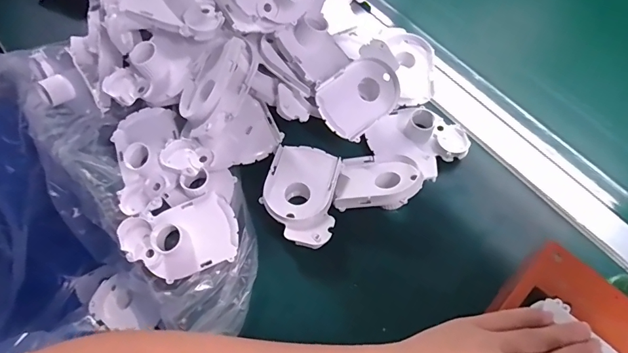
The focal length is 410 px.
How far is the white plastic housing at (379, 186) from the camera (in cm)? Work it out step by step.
Edge pixels: (336, 185), (423, 181)
Real size ~ 8.2 cm
Size in the image = sqrt((423 - 336)**2 + (185 - 181)**2) = 87 px
Distance = focal length * real size / size in the image = 410 * 8.2 / 87 = 38.6 cm
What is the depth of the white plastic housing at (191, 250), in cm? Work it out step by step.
Edge pixels: (125, 255), (237, 221)
Real size ~ 10.5 cm
Size in the image = sqrt((237 - 125)**2 + (255 - 221)**2) = 117 px
Distance = focal length * real size / size in the image = 410 * 10.5 / 117 = 36.8 cm
